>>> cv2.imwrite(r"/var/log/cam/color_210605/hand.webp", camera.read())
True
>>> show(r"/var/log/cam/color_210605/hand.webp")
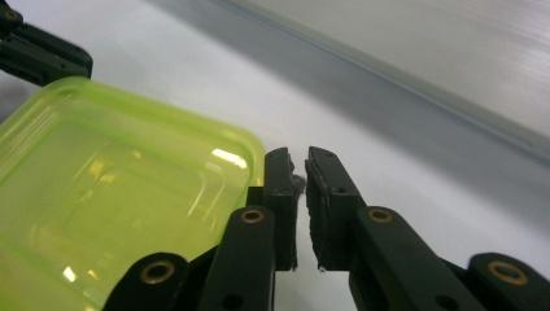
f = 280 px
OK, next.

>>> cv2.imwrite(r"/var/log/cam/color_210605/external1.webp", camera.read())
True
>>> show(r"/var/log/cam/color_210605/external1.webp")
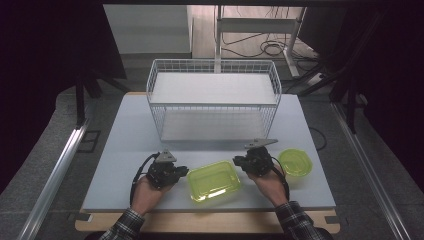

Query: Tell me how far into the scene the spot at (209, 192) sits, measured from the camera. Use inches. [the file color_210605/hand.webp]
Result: 6.7 in.
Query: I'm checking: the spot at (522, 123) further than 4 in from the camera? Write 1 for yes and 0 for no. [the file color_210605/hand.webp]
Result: 1
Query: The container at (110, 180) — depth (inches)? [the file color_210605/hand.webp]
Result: 7.1 in.
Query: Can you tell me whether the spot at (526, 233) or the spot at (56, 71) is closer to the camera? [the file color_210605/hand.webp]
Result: The spot at (526, 233).
